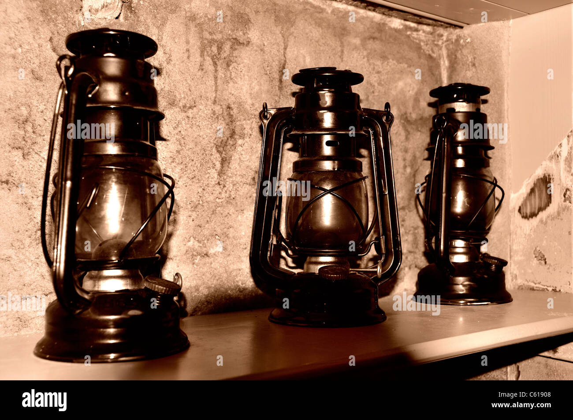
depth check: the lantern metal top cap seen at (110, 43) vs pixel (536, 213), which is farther Pixel (536, 213)
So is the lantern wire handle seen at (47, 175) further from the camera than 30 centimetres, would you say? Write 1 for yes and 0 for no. 1
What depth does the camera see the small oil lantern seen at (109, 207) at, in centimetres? 63.2 centimetres
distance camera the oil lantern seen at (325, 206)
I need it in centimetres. 73.3 centimetres
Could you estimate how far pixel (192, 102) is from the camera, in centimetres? 77.2 centimetres
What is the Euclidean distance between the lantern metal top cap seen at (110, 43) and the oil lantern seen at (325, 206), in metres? 0.230 metres
